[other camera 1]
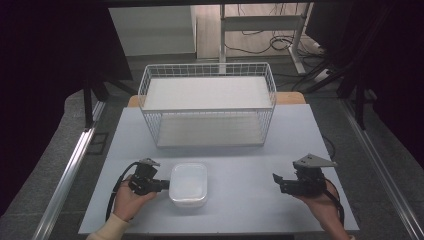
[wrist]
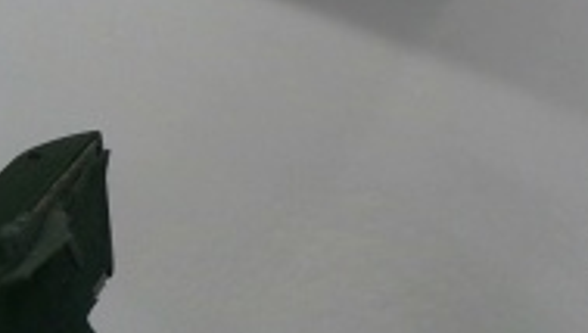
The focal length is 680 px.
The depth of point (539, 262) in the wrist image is 8in.
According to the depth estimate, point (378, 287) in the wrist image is 8in from the camera.
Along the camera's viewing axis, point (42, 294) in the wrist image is 3in out.
